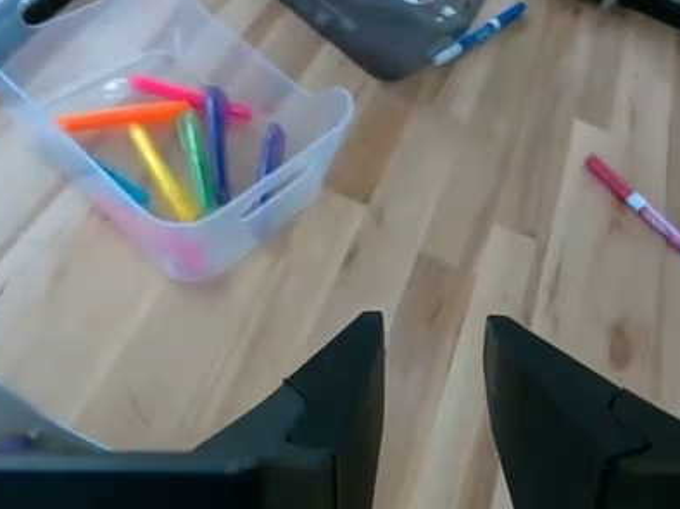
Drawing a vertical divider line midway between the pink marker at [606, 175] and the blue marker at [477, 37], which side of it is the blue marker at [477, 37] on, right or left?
Left
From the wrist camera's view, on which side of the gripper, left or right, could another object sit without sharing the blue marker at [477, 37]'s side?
Left
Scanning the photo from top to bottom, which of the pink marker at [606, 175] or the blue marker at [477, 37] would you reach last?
The pink marker
